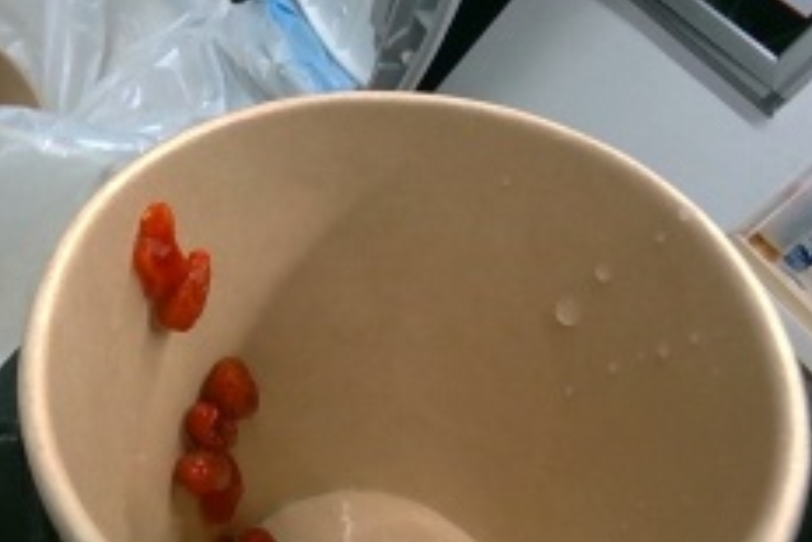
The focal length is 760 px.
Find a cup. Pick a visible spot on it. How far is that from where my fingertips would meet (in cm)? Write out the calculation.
Where the fingertips would meet: at (366, 341), depth ≈ 11.2 cm
Cup: at (523, 449), depth ≈ 11.9 cm
Ahead = object depth − fingertip depth = 11.9 − 11.2 = 0.7 cm
Right of the fingertips ≈ 2.5 cm
Down from the fingertips ≈ 1.7 cm
Total distance = √(ahead² + right² + down²) = √(0.7² + 2.5² + 1.7²) = 3.1 cm
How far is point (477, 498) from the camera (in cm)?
13.6
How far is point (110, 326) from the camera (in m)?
0.08
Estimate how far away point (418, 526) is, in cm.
14.6
